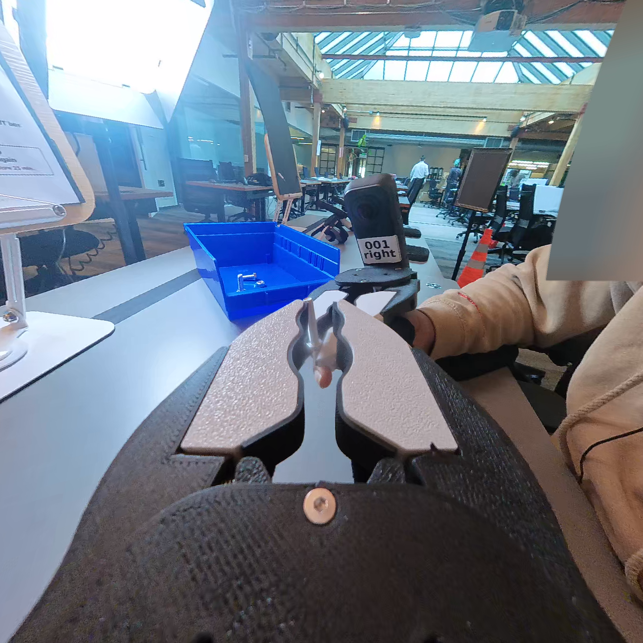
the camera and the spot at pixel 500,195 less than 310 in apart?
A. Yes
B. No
A.
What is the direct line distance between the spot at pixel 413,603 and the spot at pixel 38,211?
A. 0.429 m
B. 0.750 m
A.
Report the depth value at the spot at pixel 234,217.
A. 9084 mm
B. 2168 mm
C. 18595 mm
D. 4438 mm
D.
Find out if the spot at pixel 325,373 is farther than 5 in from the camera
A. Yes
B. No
A.
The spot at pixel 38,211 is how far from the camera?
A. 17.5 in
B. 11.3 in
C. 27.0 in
B.
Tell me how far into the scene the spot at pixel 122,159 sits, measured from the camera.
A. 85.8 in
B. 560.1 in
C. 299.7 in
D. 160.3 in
D.
